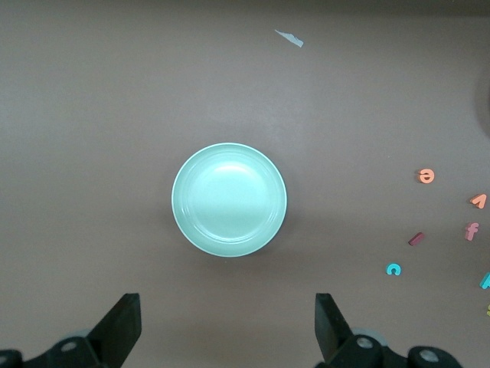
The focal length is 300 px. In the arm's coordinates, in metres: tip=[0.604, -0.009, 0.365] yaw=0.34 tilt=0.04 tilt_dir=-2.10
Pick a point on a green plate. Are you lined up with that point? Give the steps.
Green plate: pixel (230, 199)
Where the gripper would land: (248, 198)
Error right in the image ≈ -0.032 m
Error up in the image ≈ -0.001 m
Image right, in the arm's axes = (cos(yaw), sin(yaw)) = (cos(0.34), sin(0.34)) = (0.943, 0.333)
Image up, in the arm's axes = (-sin(yaw), cos(yaw)) = (-0.333, 0.943)
Move = error right × image right + error up × image up = -0.032 × (0.943, 0.333) + (-0.001) × (-0.333, 0.943) = (-0.030, -0.012) m
New position = tip + move = (0.604, -0.009) + (-0.030, -0.012) = (0.574, -0.021) m
Length of the move = √((-0.030)² + (-0.012)²) = 0.032 m
Lined up (within 0.02 m)? 0.032 ≥ 0.02, so no
